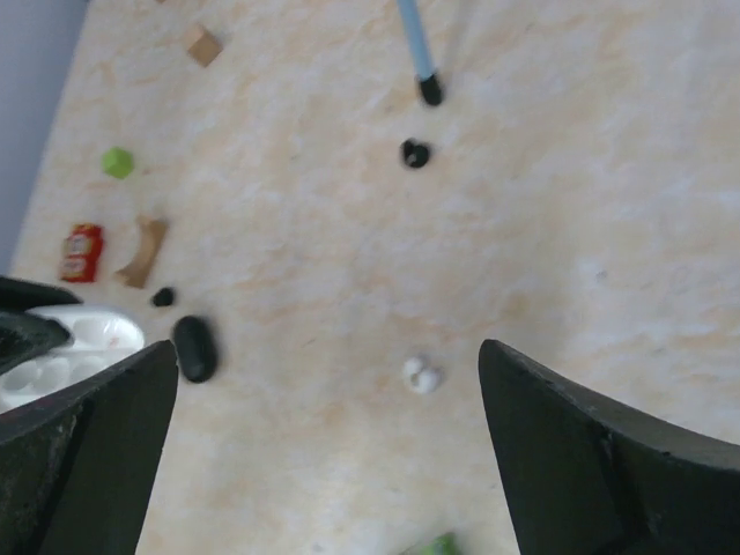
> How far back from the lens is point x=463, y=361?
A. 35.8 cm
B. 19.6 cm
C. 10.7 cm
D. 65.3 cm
A.
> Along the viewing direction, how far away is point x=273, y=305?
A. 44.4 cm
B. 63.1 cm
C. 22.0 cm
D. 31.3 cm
A.
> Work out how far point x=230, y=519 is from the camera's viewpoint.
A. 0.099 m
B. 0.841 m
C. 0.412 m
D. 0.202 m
C.
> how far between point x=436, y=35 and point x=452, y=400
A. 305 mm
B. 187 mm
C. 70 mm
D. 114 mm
A.
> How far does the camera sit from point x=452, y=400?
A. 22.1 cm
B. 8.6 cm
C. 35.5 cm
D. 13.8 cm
C.
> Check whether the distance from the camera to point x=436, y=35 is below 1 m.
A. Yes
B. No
A.
